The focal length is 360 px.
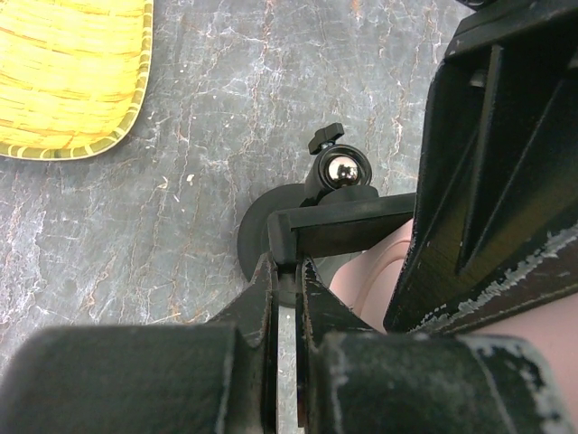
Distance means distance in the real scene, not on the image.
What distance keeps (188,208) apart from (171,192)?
0.023 metres

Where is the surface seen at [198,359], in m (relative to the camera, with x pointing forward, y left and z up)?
(0.032, 0.009, -0.013)

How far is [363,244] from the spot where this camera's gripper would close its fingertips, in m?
0.032

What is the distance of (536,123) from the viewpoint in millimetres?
73

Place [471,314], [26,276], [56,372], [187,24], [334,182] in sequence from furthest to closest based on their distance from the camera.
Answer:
[187,24]
[26,276]
[334,182]
[471,314]
[56,372]

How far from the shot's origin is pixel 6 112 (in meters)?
0.315

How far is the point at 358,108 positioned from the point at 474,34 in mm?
299

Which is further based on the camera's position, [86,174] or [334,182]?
[86,174]

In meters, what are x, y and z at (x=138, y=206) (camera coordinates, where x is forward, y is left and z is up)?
(0.320, 0.141, 0.011)

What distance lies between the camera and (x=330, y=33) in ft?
1.278

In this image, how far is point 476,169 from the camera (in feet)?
0.252

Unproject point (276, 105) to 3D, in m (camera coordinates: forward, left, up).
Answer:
(0.360, 0.018, 0.115)

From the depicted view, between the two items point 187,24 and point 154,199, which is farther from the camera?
point 187,24

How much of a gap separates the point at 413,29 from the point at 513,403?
455mm

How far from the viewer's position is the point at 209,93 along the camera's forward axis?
0.356m

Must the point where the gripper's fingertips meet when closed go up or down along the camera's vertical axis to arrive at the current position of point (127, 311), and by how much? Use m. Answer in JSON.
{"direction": "down", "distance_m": 0.060}

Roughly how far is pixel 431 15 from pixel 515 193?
16.76 inches

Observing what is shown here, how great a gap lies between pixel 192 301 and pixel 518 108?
28.3cm

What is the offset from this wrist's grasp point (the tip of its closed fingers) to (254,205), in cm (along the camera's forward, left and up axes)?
(16.7, 3.4, 3.0)

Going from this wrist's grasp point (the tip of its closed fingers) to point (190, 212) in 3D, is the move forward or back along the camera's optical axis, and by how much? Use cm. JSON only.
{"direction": "forward", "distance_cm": 17.4}

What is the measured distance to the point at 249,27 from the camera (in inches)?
15.03

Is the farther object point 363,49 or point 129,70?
point 363,49

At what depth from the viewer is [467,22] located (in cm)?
8.4

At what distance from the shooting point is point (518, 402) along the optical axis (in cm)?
2.9

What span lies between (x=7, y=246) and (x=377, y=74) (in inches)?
15.35

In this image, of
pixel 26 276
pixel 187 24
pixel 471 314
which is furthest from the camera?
pixel 187 24

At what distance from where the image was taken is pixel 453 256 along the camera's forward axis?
0.083 metres
